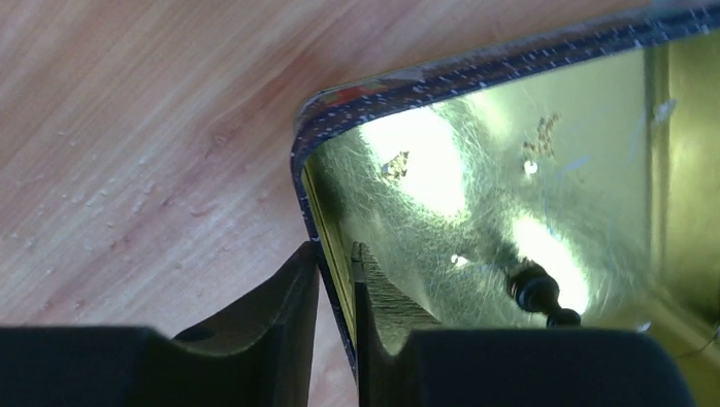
(1) I want to know how far the surface at (172, 312) is from the camera.
[A] 8.4 centimetres
[B] 18.0 centimetres
Solution: B
(2) What's the camera depth reading for the surface at (125, 261)?
[A] 16.9 centimetres
[B] 36.7 centimetres
[C] 3.6 centimetres
[D] 7.8 centimetres
Solution: A
(3) Quick one: depth of the surface at (649, 179)?
[A] 132.9 centimetres
[B] 35.4 centimetres
[C] 18.3 centimetres
[D] 68.6 centimetres
Solution: C
(4) If you measured straight from the surface at (172, 312) to the surface at (198, 127) with a ruler, what would you get?
[A] 25.7 centimetres
[B] 7.8 centimetres
[C] 14.2 centimetres
Solution: B
(5) From the surface at (280, 326), how far is the surface at (710, 66)?
[A] 9.7 centimetres
[B] 18.3 centimetres
[C] 5.1 centimetres
[D] 34.6 centimetres
Solution: B
(6) From where this photo was taken, how far away is the surface at (710, 66)?
[A] 16.5 centimetres
[B] 27.3 centimetres
Solution: A
(7) So how far is the surface at (649, 179) from the surface at (335, 208)?
[A] 23.6 centimetres
[B] 12.9 centimetres
Solution: B
(8) Given the surface at (280, 326) and the surface at (335, 208), return the one farther from the camera.
[A] the surface at (280, 326)
[B] the surface at (335, 208)
Solution: B
